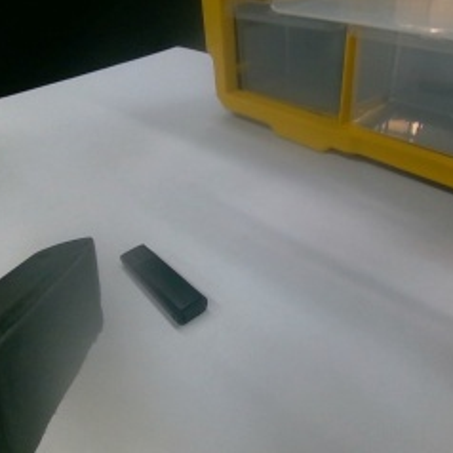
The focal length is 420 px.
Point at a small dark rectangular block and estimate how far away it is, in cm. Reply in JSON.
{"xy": [181, 299], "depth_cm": 20.4}
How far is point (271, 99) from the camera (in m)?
0.358
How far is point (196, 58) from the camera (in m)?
0.555
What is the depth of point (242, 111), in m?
0.377
